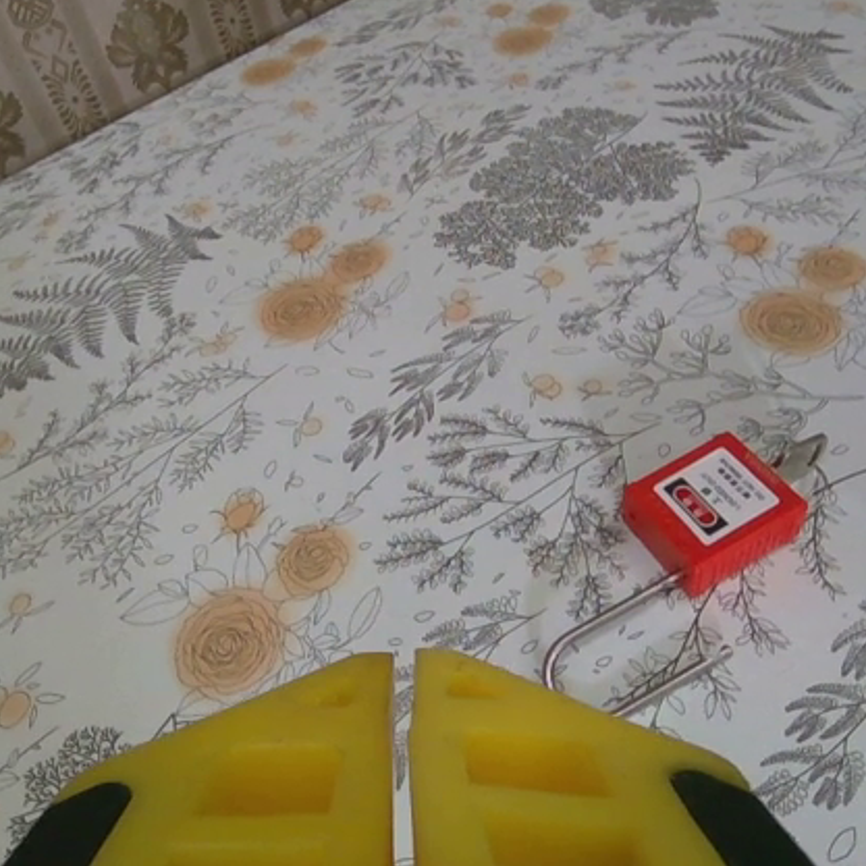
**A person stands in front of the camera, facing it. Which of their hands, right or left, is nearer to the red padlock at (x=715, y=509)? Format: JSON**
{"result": "left"}

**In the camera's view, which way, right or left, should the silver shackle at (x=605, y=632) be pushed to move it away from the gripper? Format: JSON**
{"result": "right"}

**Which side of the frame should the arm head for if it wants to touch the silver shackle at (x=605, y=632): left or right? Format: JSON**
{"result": "right"}

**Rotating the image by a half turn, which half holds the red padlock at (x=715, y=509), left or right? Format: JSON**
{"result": "left"}

